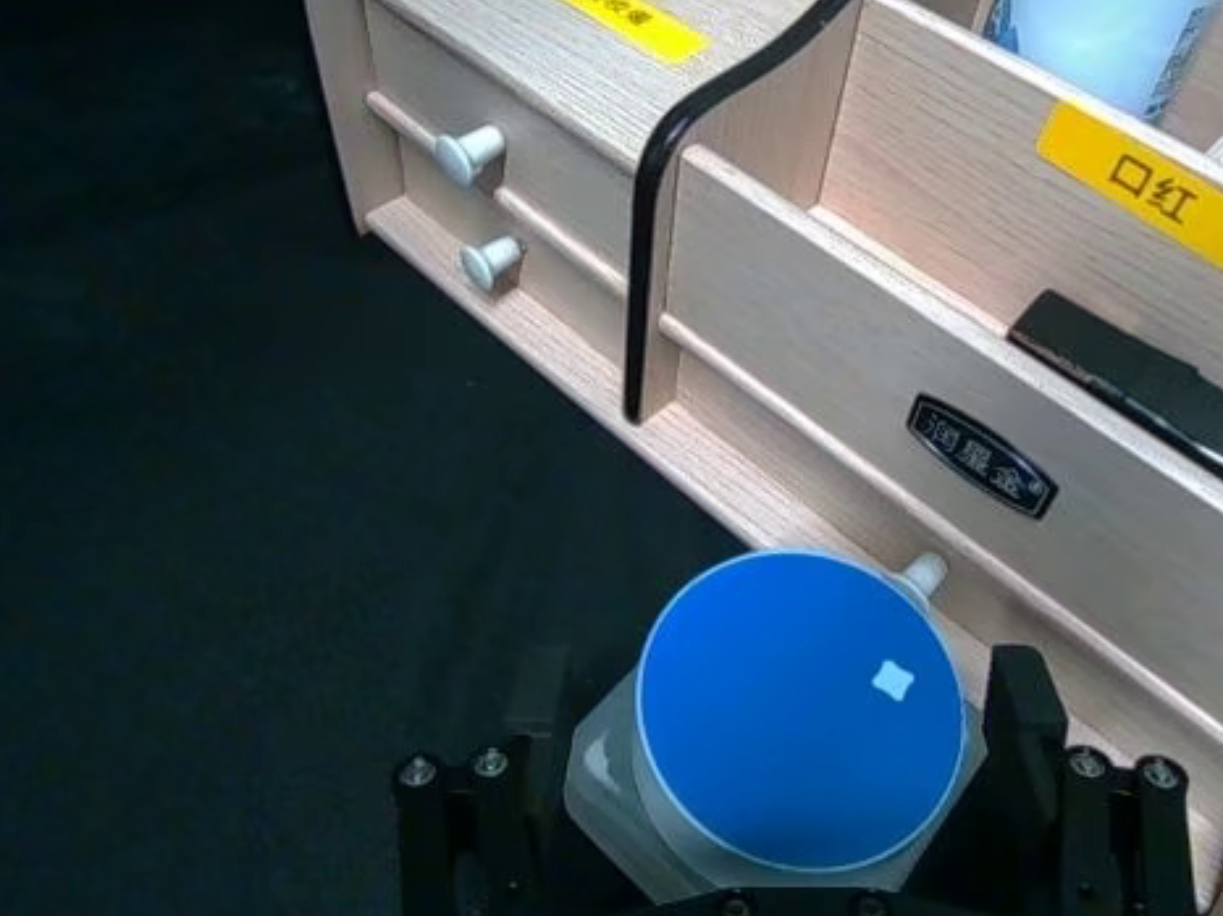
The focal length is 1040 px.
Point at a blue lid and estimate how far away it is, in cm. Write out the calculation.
Pixel: (796, 688)
Edge pixels: (636, 712), (961, 712)
Span in the image = 961 - 636 = 325 px
Real span ~ 5.3 cm
Depth = focal length * real span / span in the image = 1040 * 5.3 / 325 = 17.0 cm
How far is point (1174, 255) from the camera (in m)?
0.202
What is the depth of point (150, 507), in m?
0.235
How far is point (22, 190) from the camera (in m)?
0.299
